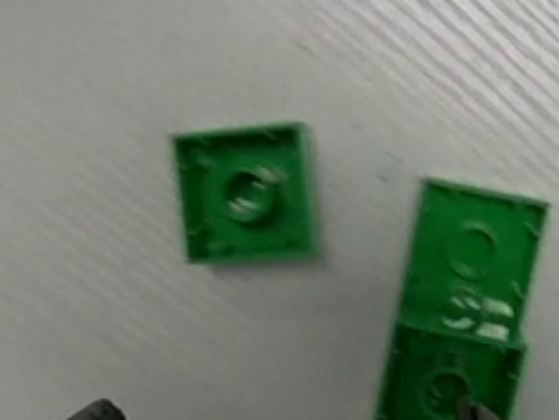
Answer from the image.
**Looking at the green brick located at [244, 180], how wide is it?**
Maybe 1.2in.

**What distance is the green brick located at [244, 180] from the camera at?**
About 9.0in from the camera.

